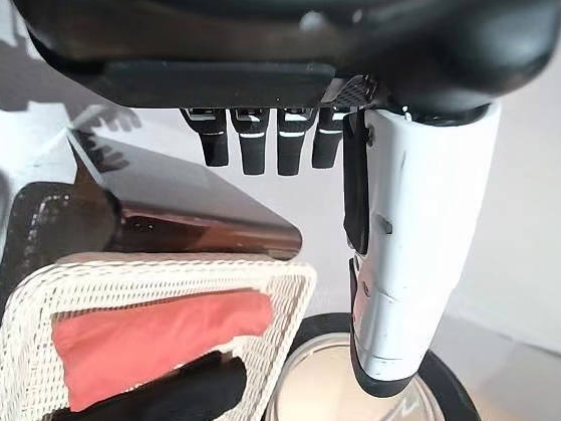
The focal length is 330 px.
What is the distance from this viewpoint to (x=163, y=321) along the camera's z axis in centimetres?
33.0

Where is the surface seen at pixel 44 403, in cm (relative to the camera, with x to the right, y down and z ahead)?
(-20.7, 16.9, 28.8)

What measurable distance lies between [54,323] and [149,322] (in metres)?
0.08

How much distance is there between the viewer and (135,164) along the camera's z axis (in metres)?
0.51

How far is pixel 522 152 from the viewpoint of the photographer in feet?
4.77

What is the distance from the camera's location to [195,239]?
0.38 metres

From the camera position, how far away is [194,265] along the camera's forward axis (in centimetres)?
30.0

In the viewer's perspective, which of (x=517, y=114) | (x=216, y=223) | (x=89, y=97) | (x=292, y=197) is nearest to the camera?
(x=216, y=223)

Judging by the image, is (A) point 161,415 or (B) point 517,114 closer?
(A) point 161,415

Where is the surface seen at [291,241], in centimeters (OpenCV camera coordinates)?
(1.6, 4.6, 48.7)

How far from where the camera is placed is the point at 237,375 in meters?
0.47

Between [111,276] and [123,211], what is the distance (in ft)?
0.26

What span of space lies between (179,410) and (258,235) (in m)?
0.23

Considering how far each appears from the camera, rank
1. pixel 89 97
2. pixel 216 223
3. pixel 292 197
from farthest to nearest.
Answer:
pixel 292 197
pixel 89 97
pixel 216 223

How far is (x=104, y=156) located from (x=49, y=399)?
0.32 m

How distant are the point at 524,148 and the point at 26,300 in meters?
1.79

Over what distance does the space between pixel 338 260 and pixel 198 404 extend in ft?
2.90

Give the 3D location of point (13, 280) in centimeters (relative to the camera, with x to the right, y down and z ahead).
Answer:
(-46.6, 12.2, 56.3)

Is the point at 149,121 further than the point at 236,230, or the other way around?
the point at 149,121

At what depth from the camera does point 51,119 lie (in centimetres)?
54.9

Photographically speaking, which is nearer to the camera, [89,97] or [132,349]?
[132,349]

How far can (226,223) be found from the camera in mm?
412

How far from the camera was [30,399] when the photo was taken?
27.6 cm
